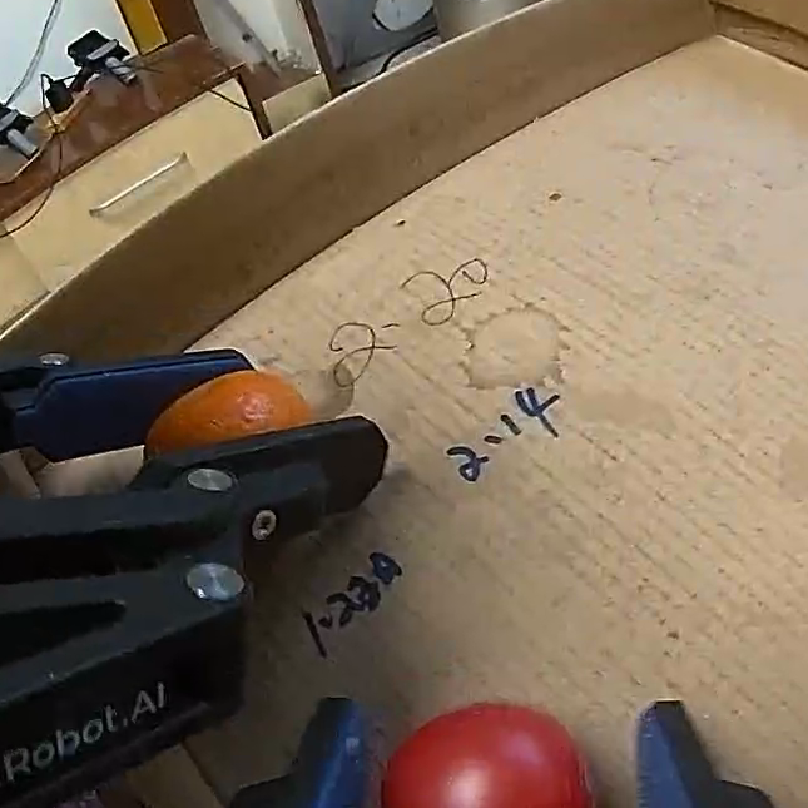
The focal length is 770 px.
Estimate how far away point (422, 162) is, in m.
0.211
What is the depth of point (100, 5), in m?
1.356
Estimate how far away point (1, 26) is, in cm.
124.1
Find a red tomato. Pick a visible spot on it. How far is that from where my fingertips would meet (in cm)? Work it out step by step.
Where the fingertips would meet: pixel (502, 733), depth ≈ 12.9 cm
Red tomato: pixel (486, 797), depth ≈ 10.3 cm
Forward = object depth − fingertip depth = 10.3 − 12.9 = -2.6 cm
Right of the fingertips ≈ -0.2 cm
Down from the fingertips ≈ 0.2 cm
Distance = √(forward² + right² + down²) = √((-2.6)² + (-0.2)² + 0.2²) = 2.6 cm
